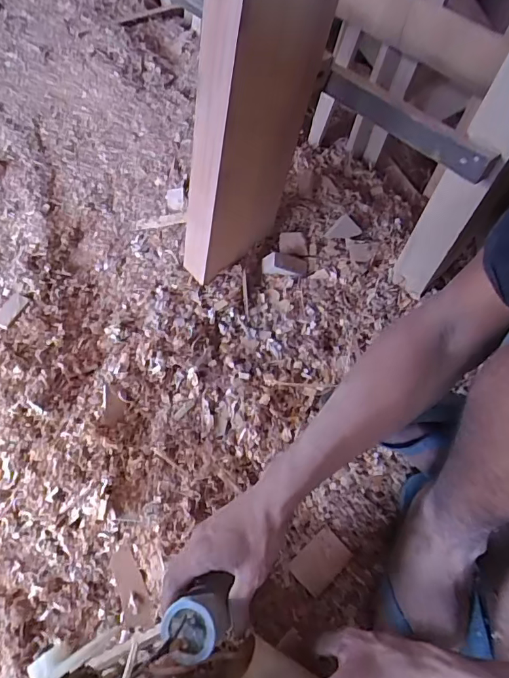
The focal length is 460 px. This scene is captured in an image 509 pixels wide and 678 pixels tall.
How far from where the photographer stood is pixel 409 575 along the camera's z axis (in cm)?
47.1

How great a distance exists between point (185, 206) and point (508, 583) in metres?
0.606

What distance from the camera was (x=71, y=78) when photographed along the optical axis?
0.800m

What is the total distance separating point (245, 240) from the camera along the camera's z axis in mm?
638

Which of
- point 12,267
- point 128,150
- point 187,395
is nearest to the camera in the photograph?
point 187,395

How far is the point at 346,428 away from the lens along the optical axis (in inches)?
16.32

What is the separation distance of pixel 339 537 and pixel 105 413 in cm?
31.3

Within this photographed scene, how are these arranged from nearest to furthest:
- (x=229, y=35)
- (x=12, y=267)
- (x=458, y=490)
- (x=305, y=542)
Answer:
(x=458, y=490) → (x=229, y=35) → (x=305, y=542) → (x=12, y=267)

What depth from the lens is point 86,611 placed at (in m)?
0.522

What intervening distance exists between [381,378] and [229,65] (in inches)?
12.01

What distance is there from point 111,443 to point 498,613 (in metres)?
0.449

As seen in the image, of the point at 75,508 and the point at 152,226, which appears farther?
the point at 152,226

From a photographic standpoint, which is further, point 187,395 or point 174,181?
point 174,181

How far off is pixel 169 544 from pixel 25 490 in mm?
175

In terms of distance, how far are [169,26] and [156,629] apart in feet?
3.173

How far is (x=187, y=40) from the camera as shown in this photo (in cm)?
82.3

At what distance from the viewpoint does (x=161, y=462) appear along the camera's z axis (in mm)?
547

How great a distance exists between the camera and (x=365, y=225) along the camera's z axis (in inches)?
26.93

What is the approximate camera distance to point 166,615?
40.9 centimetres

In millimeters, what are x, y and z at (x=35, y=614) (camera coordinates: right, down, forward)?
(-243, 304, 512)

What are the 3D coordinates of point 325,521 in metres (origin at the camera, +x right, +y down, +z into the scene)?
(0.082, 0.210, 0.536)

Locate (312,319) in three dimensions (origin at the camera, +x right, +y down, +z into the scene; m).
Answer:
(0.079, -0.027, 0.635)

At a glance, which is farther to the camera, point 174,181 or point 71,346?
point 174,181
